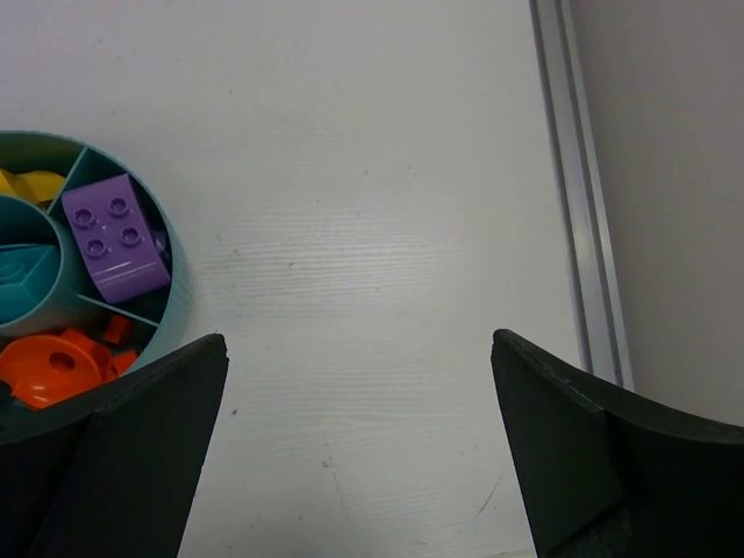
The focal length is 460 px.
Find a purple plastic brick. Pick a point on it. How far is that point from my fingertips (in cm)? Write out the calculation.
Where the fingertips would meet: at (358, 342), depth ~ 14.9 cm
Purple plastic brick: at (114, 238), depth ~ 22.0 cm
Ahead = object depth - fingertip depth = 22.0 - 14.9 = 7.1 cm
Right of the fingertips ~ -12.0 cm
Down from the fingertips ~ -4.0 cm
Straight-line distance = sqrt(ahead**2 + right**2 + down**2) = sqrt(7.1**2 + (-12.0)**2 + (-4.0)**2) = 14.5 cm
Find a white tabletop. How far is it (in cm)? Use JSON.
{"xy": [372, 174], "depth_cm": 37.6}
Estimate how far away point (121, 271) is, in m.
0.221
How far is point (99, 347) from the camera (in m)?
0.250
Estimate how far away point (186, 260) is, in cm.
32.5
